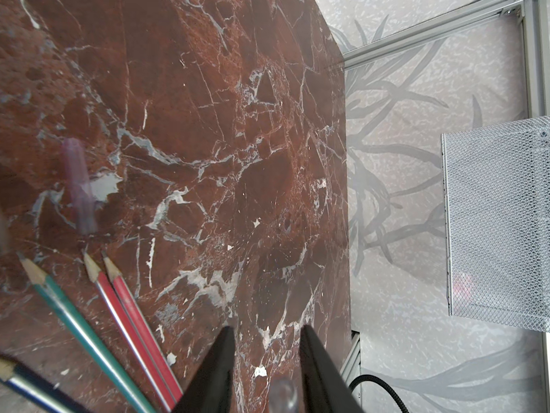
Quick one: the surface at (176, 315) or the surface at (99, 215), which is farther out from the camera?
Answer:
The surface at (176, 315).
For this image, determine the depth of the surface at (337, 129).
Answer:
Roughly 55.4 cm.
Is the camera closer to the surface at (120, 389) than to the surface at (268, 61)? Answer yes or no.
Answer:
Yes.
